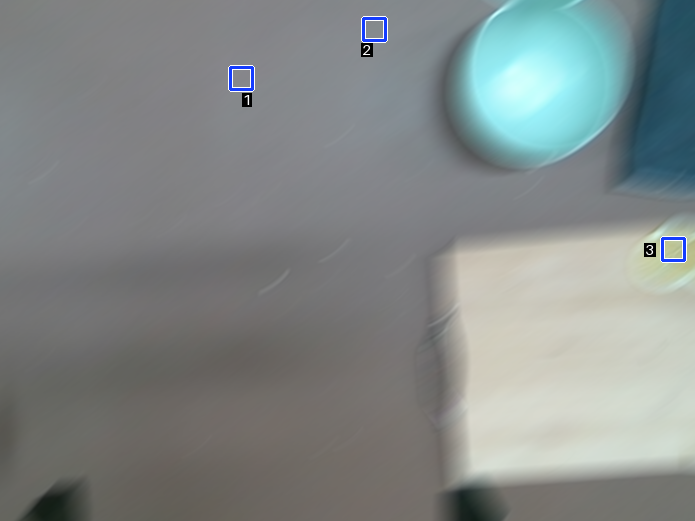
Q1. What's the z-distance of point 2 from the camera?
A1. About 56.9 cm

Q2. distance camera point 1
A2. About 57.5 cm

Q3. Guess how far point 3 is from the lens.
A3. About 58.9 cm

